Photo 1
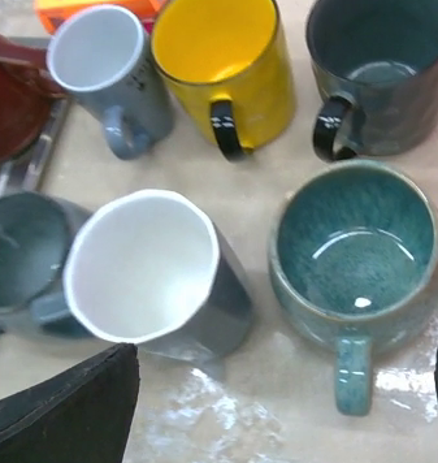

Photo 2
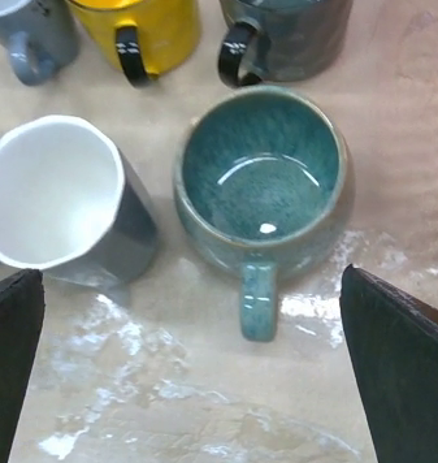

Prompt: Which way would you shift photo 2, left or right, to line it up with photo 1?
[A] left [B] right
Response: B

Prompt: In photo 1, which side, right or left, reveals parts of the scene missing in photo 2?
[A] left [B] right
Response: A

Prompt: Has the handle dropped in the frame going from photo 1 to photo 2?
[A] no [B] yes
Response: A

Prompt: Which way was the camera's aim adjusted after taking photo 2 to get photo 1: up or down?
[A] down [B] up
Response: B

